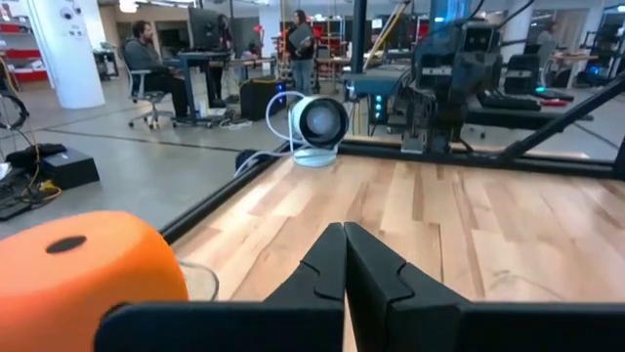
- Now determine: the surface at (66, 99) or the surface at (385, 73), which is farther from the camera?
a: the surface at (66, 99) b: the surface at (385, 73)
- a: the surface at (66, 99)
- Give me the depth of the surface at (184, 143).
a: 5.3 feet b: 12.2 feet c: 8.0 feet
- b: 12.2 feet
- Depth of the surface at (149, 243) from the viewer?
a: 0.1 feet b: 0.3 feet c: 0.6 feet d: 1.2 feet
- c: 0.6 feet
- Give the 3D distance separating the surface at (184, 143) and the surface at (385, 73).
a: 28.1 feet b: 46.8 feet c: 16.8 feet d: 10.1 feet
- d: 10.1 feet
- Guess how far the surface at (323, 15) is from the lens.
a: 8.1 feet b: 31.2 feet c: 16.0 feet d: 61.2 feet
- c: 16.0 feet
